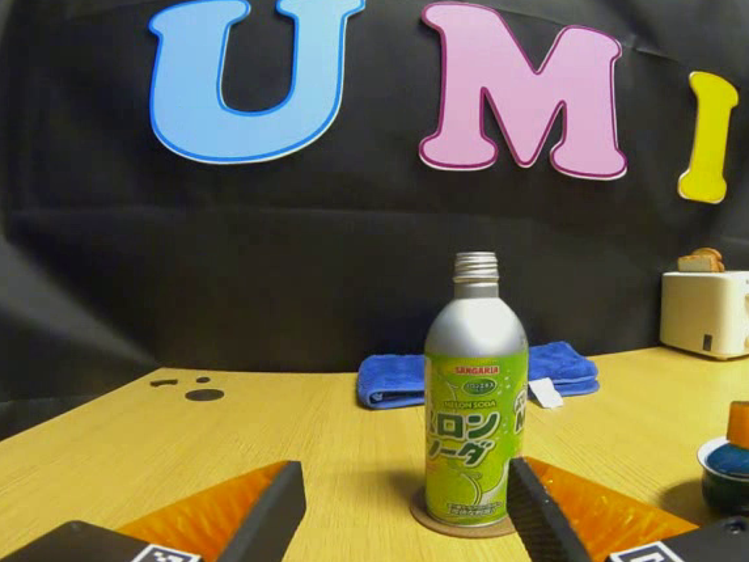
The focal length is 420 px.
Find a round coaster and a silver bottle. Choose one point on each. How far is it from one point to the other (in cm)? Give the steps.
Round coaster: pixel (468, 532), depth ≈ 22.5 cm
Silver bottle: pixel (474, 410), depth ≈ 22.4 cm
Difference in the image plane ≈ 10.5 cm
Depth difference = 22.5 - 22.4 = 0.1 cm
Total distance = √(difference in the image plane² + depth difference²) = √(10.5² + 0.1²) = 10.5 cm
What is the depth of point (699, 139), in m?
0.637
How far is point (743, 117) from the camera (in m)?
0.645
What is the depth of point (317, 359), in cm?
61.9
